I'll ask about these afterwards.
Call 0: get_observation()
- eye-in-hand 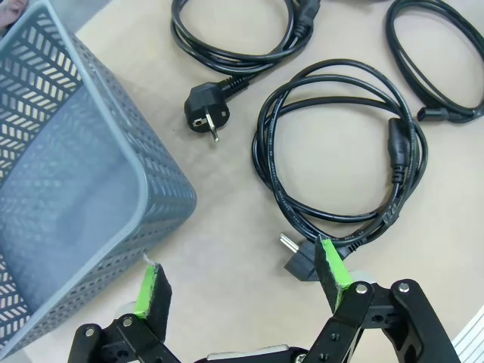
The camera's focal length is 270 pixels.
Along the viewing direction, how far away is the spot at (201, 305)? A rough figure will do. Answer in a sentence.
Measured from the camera, the spot at (201, 305) is 0.24 m away.
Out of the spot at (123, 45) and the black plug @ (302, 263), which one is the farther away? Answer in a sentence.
Comparing the spot at (123, 45) with the black plug @ (302, 263), the object at greater depth is the spot at (123, 45).
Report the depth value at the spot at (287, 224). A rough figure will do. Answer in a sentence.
The estimated depth of the spot at (287, 224) from the camera is 0.24 m.
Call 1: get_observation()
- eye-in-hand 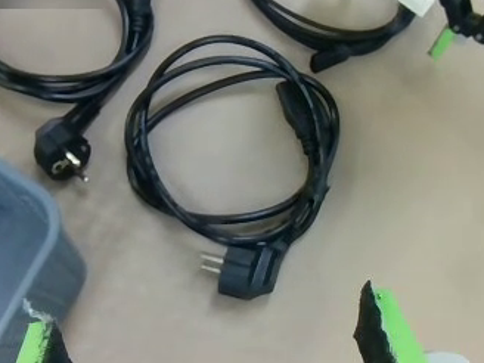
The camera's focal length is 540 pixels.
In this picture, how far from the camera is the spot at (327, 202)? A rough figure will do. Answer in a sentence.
The depth of the spot at (327, 202) is 0.39 m.
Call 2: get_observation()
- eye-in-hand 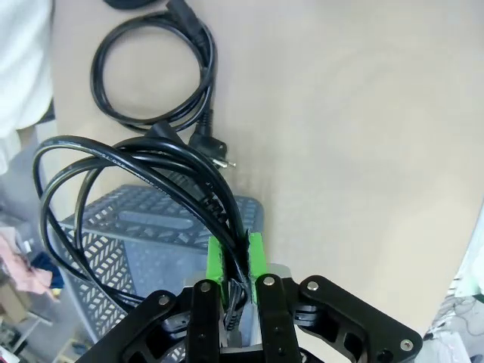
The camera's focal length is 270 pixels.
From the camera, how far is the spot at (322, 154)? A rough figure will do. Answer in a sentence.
From where the picture was taken, the spot at (322, 154) is about 0.29 m away.
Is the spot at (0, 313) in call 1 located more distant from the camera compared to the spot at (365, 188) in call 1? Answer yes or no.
no
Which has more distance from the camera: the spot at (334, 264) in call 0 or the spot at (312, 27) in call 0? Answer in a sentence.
Of the pair the spot at (312, 27) in call 0 and the spot at (334, 264) in call 0, the one farther out is the spot at (312, 27) in call 0.
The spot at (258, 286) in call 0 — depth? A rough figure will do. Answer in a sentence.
The image puts the spot at (258, 286) in call 0 at a depth of 0.24 m.
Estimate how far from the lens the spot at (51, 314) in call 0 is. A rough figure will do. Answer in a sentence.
The camera sees the spot at (51, 314) in call 0 at a depth of 0.14 m.
